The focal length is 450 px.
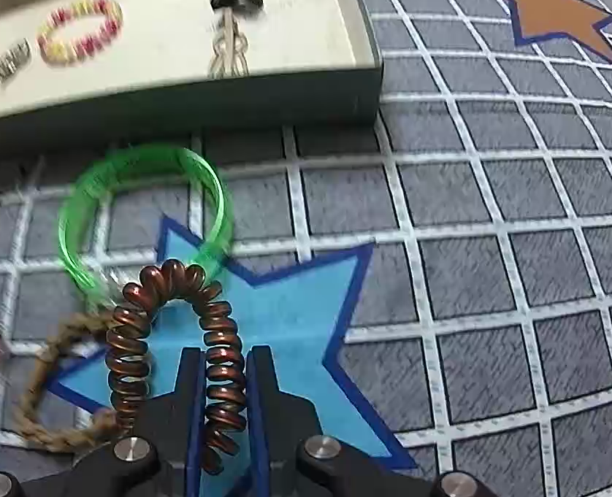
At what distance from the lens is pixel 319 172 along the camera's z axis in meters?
0.197

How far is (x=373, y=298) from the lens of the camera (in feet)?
0.556

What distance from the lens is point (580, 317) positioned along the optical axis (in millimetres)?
164

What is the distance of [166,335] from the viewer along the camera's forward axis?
163 mm

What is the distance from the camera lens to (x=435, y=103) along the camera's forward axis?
0.719 feet

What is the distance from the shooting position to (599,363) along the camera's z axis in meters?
0.155

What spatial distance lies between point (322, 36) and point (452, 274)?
15.8 centimetres

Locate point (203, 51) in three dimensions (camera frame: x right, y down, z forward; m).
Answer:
(-0.055, -0.114, 0.237)

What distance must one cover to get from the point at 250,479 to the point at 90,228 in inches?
5.04

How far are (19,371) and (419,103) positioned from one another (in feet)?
0.743

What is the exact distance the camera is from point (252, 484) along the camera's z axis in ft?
0.449

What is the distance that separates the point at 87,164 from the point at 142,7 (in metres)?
0.143

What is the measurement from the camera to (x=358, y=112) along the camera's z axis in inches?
7.99

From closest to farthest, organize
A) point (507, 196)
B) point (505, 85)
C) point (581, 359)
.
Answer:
point (581, 359) → point (507, 196) → point (505, 85)

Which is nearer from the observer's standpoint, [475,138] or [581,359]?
[581,359]

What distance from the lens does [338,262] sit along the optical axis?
0.177 m

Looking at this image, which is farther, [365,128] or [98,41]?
[98,41]

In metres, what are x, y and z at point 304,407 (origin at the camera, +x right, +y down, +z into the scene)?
(0.000, 0.033, 0.089)

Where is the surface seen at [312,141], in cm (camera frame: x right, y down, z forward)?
(0.4, -5.0, 20.5)

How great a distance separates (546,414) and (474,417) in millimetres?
32

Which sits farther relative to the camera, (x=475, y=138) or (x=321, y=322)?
(x=475, y=138)

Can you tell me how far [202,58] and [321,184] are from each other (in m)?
0.109

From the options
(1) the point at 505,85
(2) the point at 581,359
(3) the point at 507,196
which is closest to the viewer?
(2) the point at 581,359
